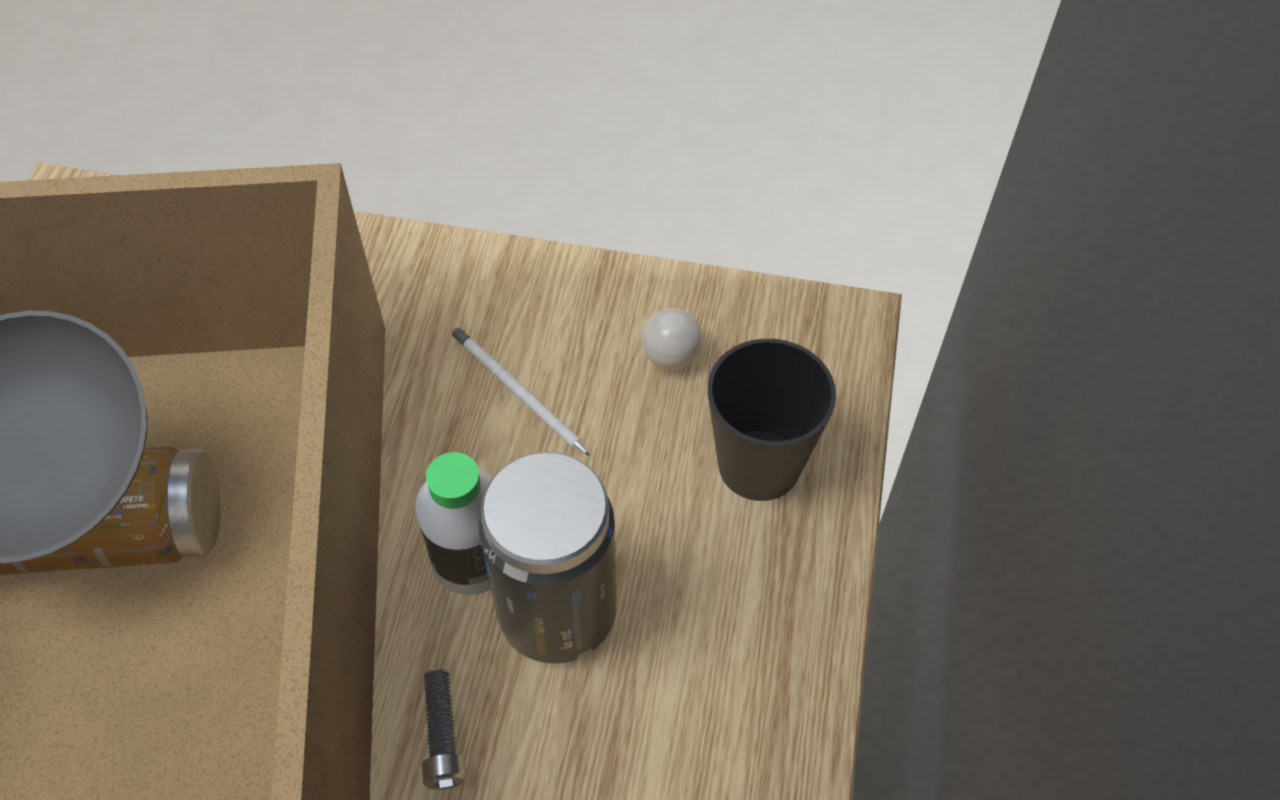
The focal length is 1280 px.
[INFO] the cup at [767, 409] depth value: 34 in.
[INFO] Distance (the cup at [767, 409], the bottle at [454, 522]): 9 in.
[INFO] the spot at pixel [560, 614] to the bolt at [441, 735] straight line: 4 in.
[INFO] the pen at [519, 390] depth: 35 in.
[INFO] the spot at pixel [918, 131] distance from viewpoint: 89 in.
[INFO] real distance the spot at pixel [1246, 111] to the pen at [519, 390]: 23 in.
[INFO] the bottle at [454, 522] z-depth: 29 in.
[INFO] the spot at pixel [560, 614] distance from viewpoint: 28 in.
